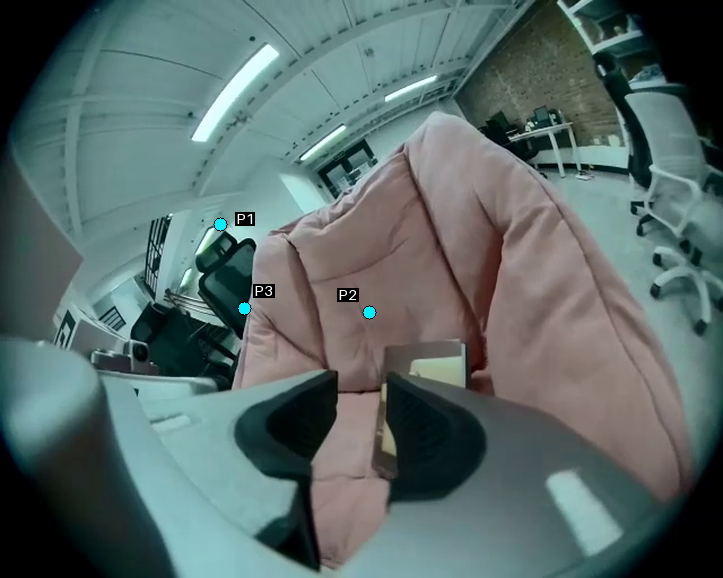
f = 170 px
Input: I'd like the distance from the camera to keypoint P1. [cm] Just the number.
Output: 369.1
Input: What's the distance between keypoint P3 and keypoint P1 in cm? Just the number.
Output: 440.0
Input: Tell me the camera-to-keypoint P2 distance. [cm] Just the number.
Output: 38.8
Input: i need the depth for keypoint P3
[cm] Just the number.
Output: 110.0
